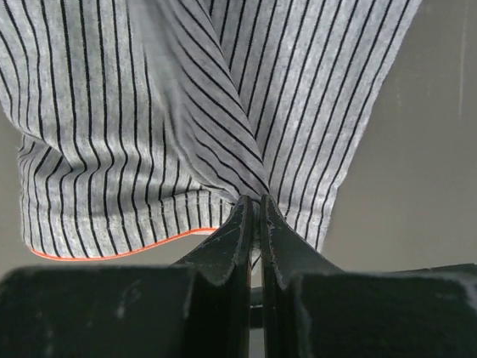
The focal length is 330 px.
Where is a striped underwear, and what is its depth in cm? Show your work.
Pixel: (122, 103)
Edge pixels: (2, 105), (373, 105)
Size in the image = 373 - 2 = 371 px
Physical size ≈ 17.5 cm
Distance = focal length × physical size / size in the image = 330 × 17.5 / 371 = 15.6 cm
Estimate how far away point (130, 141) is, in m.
0.159
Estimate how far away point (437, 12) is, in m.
0.134
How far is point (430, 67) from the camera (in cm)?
14.4
